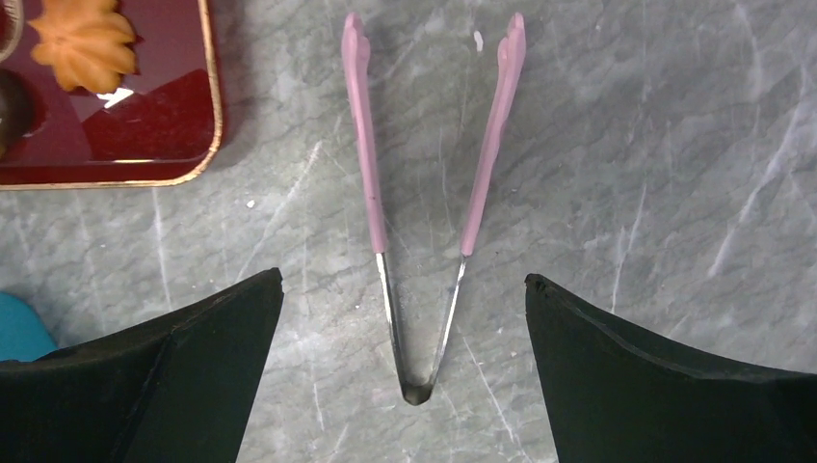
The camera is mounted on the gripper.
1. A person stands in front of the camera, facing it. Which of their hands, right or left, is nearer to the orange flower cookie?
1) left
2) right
2)
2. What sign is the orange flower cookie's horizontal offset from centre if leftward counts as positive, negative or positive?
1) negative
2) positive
2)
